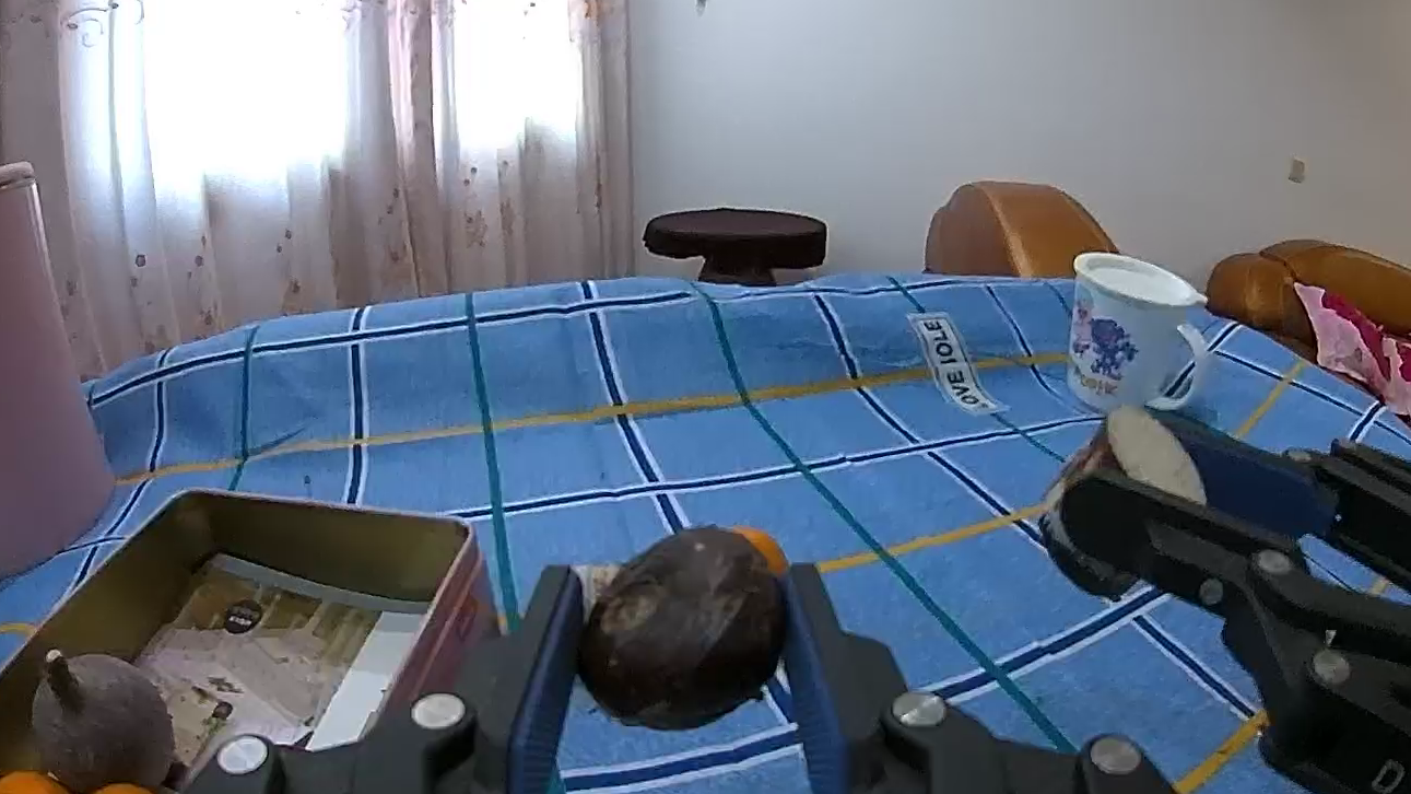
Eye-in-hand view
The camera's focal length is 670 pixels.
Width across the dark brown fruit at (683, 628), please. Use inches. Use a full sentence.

The breadth of the dark brown fruit at (683, 628) is about 1.4in.

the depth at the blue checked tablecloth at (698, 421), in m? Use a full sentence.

From the viewpoint of this photo, the blue checked tablecloth at (698, 421) is 0.385m away.

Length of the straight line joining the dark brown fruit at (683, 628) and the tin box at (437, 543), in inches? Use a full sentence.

The distance from the dark brown fruit at (683, 628) to the tin box at (437, 543) is 5.9in.

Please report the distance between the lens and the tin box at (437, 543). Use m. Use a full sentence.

In camera coordinates, the tin box at (437, 543) has a depth of 0.223m.

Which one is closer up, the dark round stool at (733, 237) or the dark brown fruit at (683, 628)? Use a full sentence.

Comparing how far the dark round stool at (733, 237) and the dark brown fruit at (683, 628) are from the camera, the nearer is the dark brown fruit.

